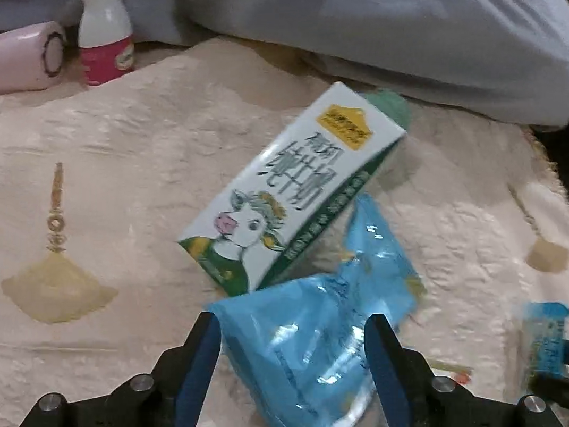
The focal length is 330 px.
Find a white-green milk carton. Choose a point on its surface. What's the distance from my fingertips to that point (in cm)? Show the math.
Where the fingertips would meet: at (290, 328), depth ≈ 13.1 cm
White-green milk carton: at (291, 189), depth ≈ 14.7 cm
Forward = object depth - fingertip depth = 14.7 - 13.1 = 1.6 cm
Right of the fingertips ≈ 0.0 cm
Down from the fingertips ≈ -5.9 cm
Total distance = √(forward² + right² + down²) = √(1.6² + 0.0² + (-5.9)²) = 6.1 cm
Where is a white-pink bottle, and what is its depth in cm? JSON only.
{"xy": [102, 29], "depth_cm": 19.0}
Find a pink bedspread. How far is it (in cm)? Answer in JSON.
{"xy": [31, 194], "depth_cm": 16.0}
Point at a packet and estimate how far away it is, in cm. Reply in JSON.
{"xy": [543, 337], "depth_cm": 16.5}
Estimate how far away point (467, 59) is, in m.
0.208
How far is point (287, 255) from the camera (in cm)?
14.3
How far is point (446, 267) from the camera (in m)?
0.212
